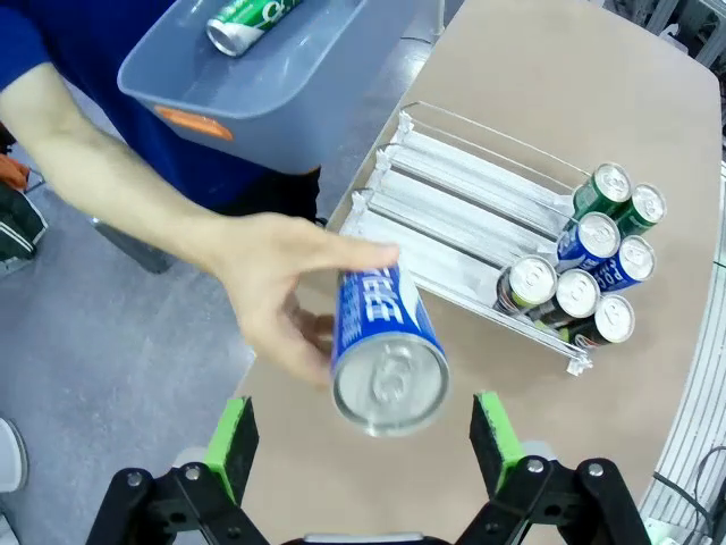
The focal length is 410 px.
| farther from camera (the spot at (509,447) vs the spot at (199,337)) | The spot at (199,337). |
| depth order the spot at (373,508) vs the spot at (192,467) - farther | The spot at (373,508). |
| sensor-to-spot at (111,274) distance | 61.1 in. |
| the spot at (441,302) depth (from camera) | 20.8 in. |
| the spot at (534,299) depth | 15.6 in. |
